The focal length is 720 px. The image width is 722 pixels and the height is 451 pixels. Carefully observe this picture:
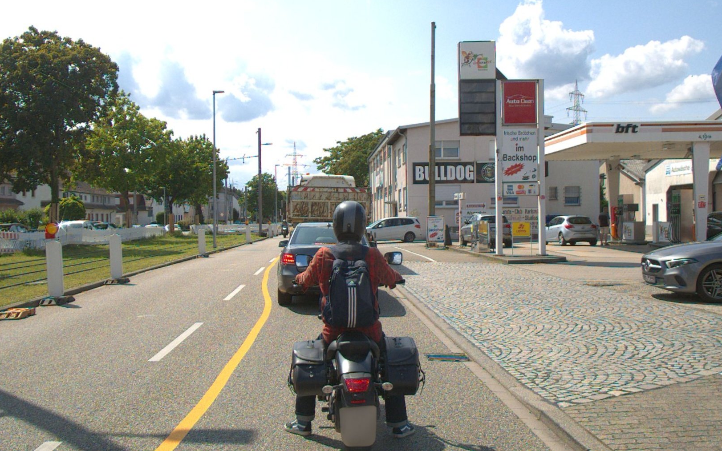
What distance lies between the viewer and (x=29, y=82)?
3749 centimetres

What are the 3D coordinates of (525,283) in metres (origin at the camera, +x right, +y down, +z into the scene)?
(3.69, 1.24, 16.20)

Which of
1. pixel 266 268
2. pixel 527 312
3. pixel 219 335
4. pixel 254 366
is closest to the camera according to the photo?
pixel 254 366

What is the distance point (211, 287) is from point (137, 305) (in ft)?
11.0

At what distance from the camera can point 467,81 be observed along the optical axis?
25621 mm

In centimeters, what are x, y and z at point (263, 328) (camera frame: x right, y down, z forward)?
(-140, 141, 1027)

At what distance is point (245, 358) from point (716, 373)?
4811mm

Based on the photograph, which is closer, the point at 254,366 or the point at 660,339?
the point at 254,366

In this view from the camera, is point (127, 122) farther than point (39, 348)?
Yes

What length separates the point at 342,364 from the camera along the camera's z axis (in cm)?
469

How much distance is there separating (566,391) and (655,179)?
153 feet

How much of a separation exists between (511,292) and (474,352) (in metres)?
6.16

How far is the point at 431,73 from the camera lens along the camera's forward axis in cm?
3680

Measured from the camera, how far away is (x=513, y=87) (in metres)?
25.7

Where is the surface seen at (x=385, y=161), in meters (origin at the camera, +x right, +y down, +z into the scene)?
(2.23, -5.65, 66.75)

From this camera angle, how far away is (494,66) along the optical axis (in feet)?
84.0

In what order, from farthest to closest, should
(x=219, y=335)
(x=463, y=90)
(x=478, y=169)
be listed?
(x=478, y=169)
(x=463, y=90)
(x=219, y=335)

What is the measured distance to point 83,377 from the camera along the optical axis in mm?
7084

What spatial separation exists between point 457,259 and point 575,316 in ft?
47.4

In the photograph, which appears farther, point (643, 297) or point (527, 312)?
point (643, 297)

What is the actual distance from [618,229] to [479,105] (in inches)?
591

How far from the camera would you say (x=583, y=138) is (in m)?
29.4

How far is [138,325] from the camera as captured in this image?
422 inches
